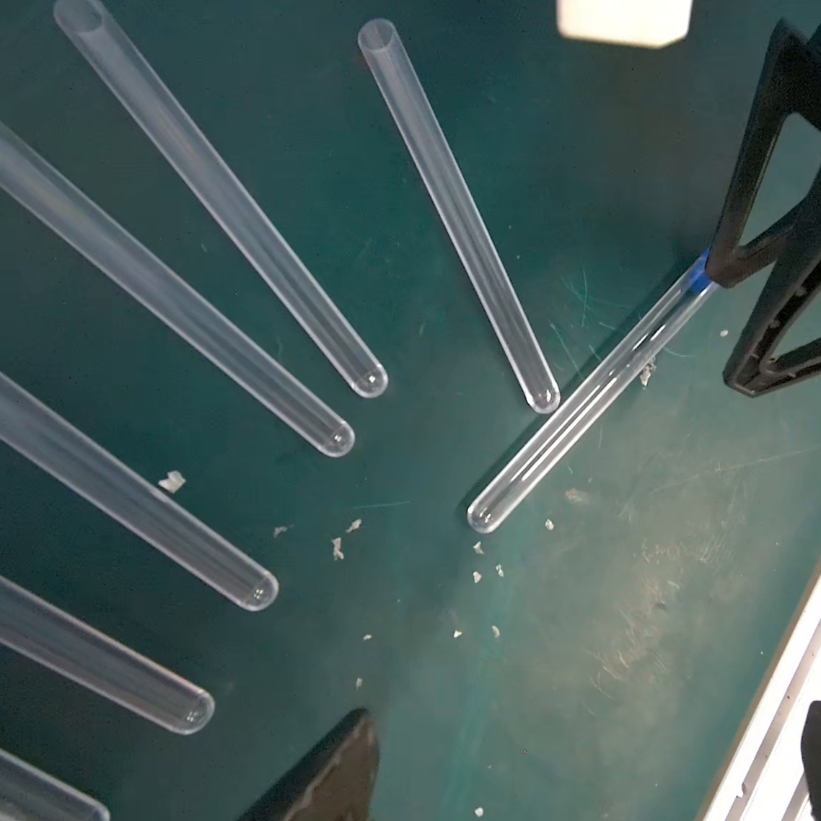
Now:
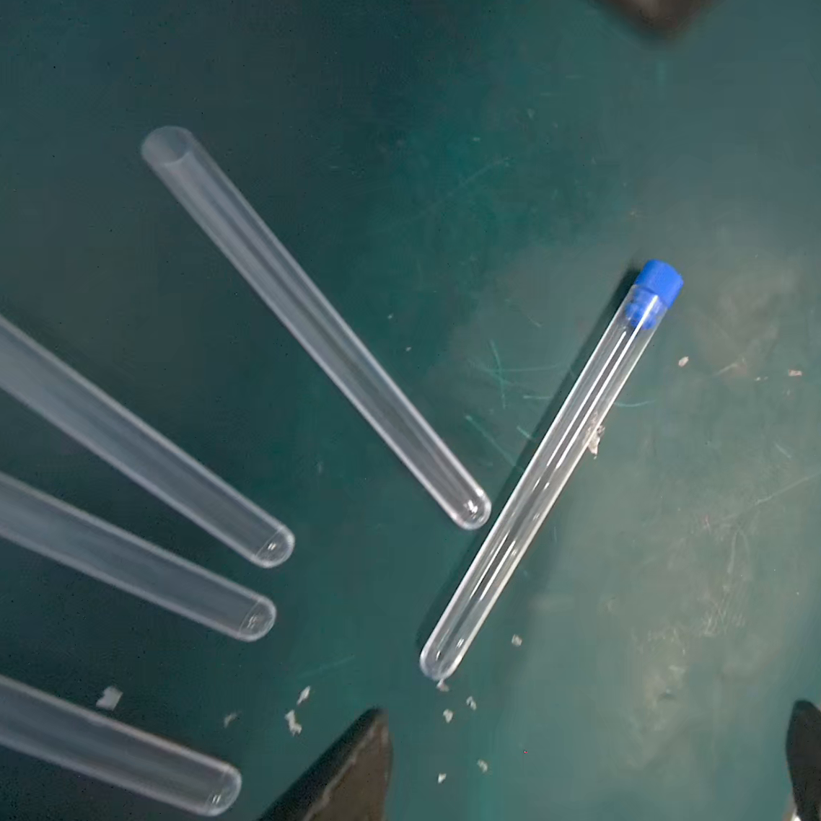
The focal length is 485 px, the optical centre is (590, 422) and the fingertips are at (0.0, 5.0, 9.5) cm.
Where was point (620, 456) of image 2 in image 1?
[663, 392]
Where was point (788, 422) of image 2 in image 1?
[791, 404]
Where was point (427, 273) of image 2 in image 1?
[547, 203]
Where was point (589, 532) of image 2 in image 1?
[626, 448]
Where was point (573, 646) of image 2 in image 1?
[594, 541]
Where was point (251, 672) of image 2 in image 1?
[313, 492]
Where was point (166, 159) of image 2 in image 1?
[374, 45]
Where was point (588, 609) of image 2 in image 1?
[612, 513]
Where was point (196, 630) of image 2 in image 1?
[282, 435]
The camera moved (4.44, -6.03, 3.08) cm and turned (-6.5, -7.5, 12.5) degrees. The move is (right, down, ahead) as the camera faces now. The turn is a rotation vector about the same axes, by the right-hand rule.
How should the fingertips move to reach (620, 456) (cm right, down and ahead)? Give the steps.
Match in image 1: (663, 392)
Lens distortion: small
With the camera's turn undone = (663, 392) rotated by (6.5, 7.5, -12.5) degrees = (716, 312)
Disparity in y = 312 - 456 = -144 px
Pixels from centre = 312 - 422 = -110 px
Depth = (focal length × move down - pixels from centre × move ahead) / disparity = (485 × (-6.03) - (-110) × 3.08) / (-144) = (-2924.55 - (-338.8)) / (-144) = -2585.75 / (-144) = 18.0 cm
Right of the camera ≈ 1.1 cm
Down from the camera ≈ 1.1 cm
Offset = (right, down, depth) - fingertips = (1.1, 1.1, 18.0) - (0.0, 5.0, 9.5) = (1.1, -3.9, 8.5) cm
Between the fingers? no
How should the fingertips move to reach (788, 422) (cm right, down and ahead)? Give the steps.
Match in image 1: (791, 404)
Lens distortion: small
With the camera's turn undone = (791, 404) rotated by (6.5, 7.5, -12.5) degrees = (858, 291)
Disparity in y = 291 - 422 = -131 px
Pixels from centre = 291 - 422 = -131 px
Depth = (focal length × move down - pixels from centre × move ahead) / disparity = (485 × (-6.03) - (-131) × 3.08) / (-131) = (-2924.55 - (-403.48)) / (-131) = -2521.07 / (-131) = 19.2 cm
Right of the camera = (x - centre x) × depth / focal length = (788 - 590) × 19.2 / 485 = 7.8 cm
Down from the camera = (y - centre y) × depth / focal length = (422 - 422) × 19.2 / 485 = 0.0 cm
Offset = (right, down, depth) - fingertips = (7.8, 0.0, 19.2) - (0.0, 5.0, 9.5) = (7.8, -5.0, 9.7) cm
Between the fingers? no
